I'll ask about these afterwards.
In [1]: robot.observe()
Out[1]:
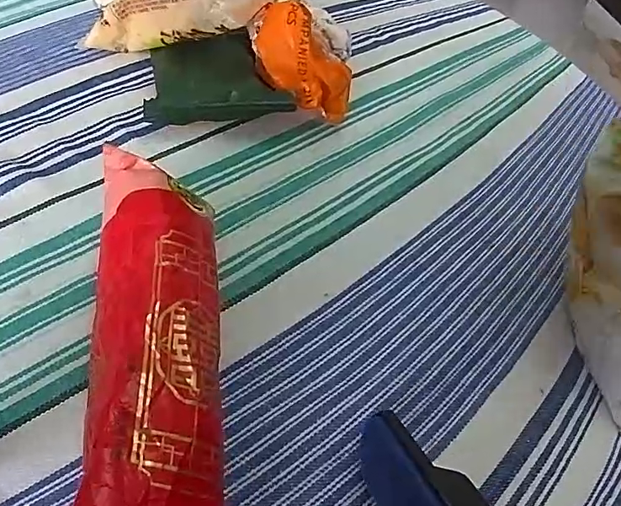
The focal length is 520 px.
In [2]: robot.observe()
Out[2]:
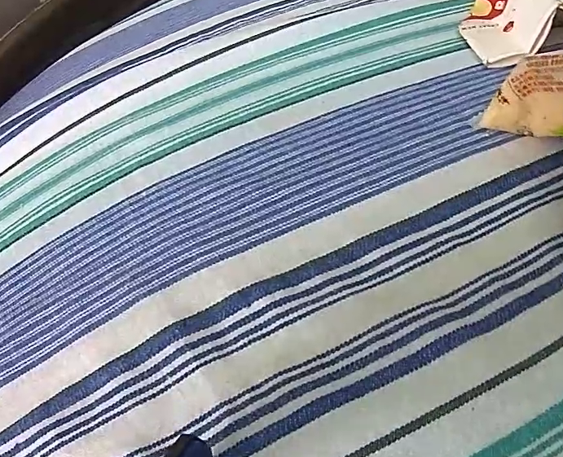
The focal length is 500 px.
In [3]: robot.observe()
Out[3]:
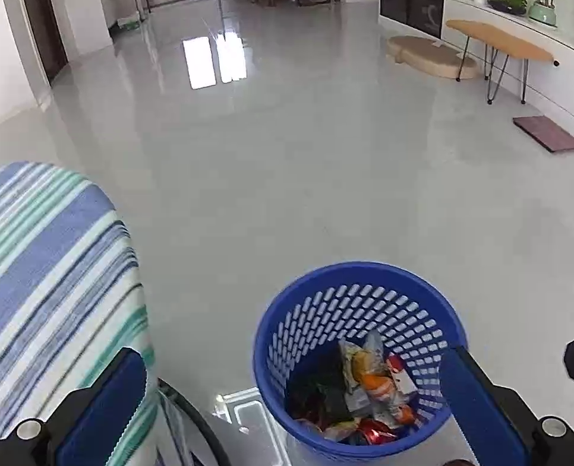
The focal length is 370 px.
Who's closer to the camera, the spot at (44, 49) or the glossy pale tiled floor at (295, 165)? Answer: glossy pale tiled floor at (295, 165)
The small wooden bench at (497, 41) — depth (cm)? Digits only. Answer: 125.0
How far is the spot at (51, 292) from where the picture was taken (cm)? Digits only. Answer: 20.3
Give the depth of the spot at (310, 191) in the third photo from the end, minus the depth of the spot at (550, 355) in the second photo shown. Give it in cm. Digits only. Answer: 6.3
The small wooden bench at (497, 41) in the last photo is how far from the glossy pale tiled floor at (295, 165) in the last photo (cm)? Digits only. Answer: 110.9
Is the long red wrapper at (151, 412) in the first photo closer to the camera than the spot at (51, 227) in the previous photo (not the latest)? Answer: yes
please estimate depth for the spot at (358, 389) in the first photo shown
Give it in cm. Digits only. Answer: 13.1
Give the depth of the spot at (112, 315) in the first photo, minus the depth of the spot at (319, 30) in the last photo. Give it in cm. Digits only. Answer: -226.0
